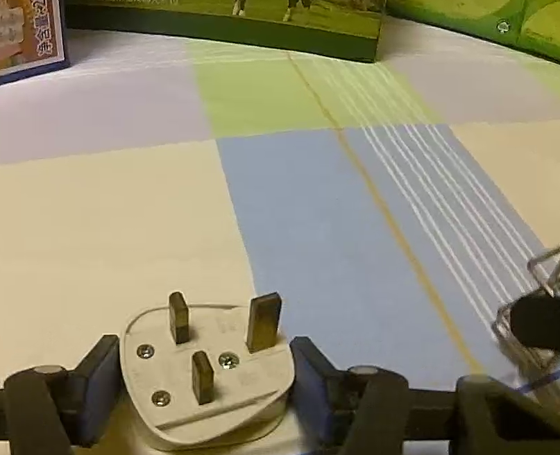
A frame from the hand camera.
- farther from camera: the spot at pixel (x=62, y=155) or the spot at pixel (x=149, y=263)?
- The spot at pixel (x=62, y=155)
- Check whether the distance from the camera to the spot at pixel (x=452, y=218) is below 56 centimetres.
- Yes
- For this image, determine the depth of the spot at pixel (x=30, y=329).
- Roughly 16.8 centimetres
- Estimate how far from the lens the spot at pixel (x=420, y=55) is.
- Roughly 39.1 centimetres
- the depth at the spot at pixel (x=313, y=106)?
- Roughly 30.7 centimetres
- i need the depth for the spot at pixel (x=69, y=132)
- Roughly 26.2 centimetres
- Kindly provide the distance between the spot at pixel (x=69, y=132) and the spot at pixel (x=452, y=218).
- Roughly 20.4 centimetres
